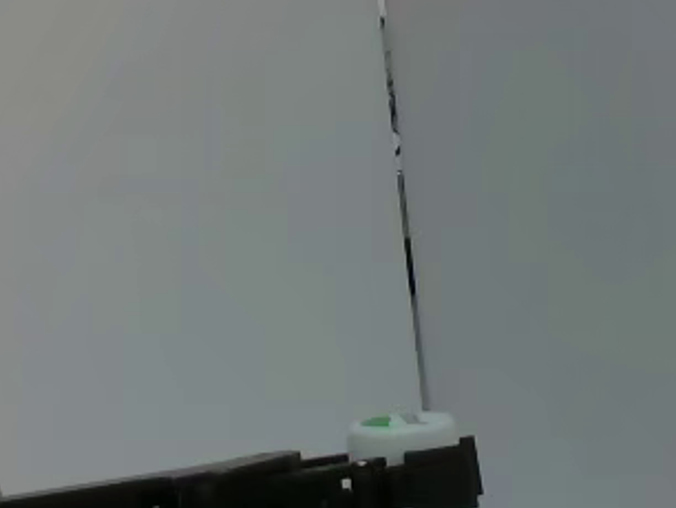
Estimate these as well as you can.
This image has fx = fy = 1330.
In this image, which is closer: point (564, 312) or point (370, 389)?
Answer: point (564, 312)
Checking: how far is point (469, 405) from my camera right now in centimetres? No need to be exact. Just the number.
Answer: 88
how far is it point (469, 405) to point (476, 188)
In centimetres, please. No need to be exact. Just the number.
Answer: 15
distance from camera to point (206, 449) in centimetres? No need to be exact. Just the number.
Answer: 87
